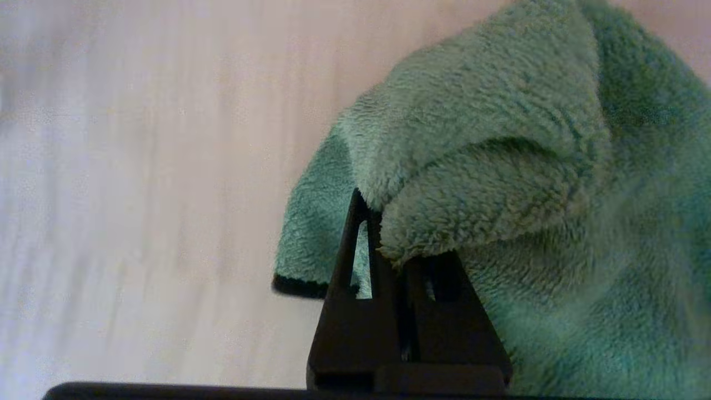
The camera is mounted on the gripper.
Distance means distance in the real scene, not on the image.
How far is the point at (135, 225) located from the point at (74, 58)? The point at (74, 58) lies at a distance from the point at (135, 225) of about 2.9 inches.
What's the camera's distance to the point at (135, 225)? Relative to the camera, the point at (135, 225) sits at a depth of 6.0 inches.
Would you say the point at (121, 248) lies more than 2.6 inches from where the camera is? Yes
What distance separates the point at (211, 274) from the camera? Measured from the camera, the point at (211, 274) is 6.0 inches away.
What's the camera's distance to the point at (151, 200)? The depth of the point at (151, 200) is 6.0 inches.
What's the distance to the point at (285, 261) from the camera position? The z-distance from the camera to the point at (285, 261) is 5.8 inches.
